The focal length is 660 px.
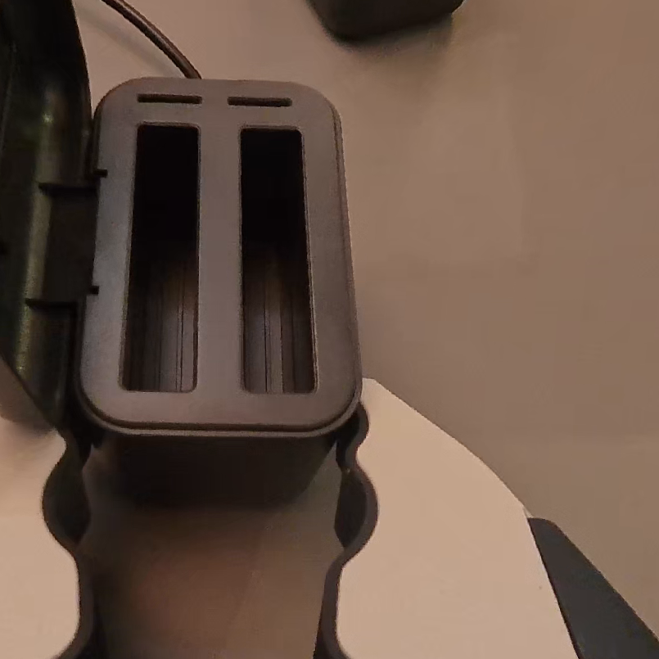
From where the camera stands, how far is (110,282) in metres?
0.110

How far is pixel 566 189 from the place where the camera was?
0.211 meters

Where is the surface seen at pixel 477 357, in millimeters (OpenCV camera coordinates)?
(36, 10, 177)

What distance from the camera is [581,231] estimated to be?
8.05 inches

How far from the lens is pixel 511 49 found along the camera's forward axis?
0.775ft

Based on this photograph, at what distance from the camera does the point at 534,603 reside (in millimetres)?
80

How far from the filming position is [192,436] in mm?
101

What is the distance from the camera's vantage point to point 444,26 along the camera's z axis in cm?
23.7

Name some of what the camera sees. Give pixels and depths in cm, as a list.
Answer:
- empty charger [218,259]: 11.7 cm

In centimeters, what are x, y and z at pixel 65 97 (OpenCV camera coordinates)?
(-5.2, -4.4, 13.0)

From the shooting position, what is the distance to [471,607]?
7.8cm
